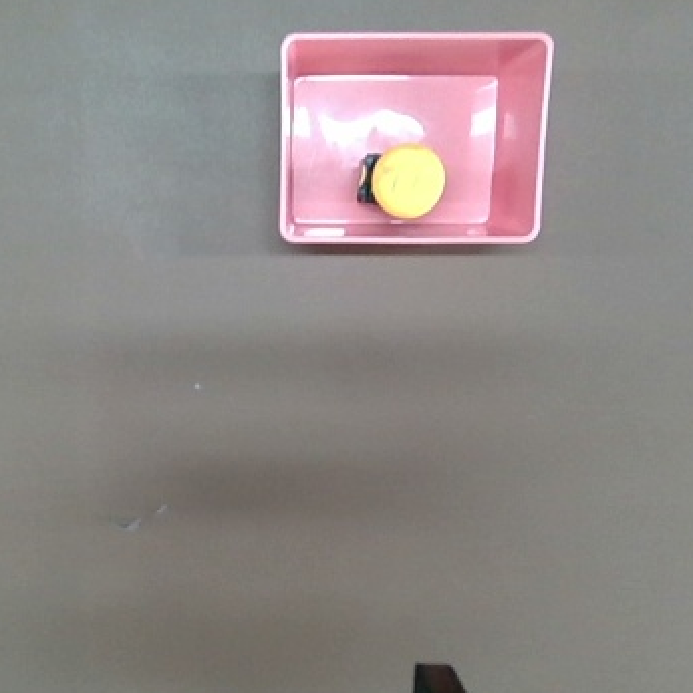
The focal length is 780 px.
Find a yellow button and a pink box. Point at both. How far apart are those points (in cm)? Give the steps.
Yellow button: at (409, 176), depth ≈ 41.4 cm
Pink box: at (468, 95), depth ≈ 48.1 cm
Gap across the image ≈ 8.7 cm
Depth gap = 48.1 − 41.4 = 6.7 cm
Distance = √(gap across the image² + depth gap²) = √(8.7² + 6.7²) = 11.0 cm
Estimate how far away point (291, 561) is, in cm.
55.4
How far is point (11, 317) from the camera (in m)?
0.52
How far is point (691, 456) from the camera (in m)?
0.53
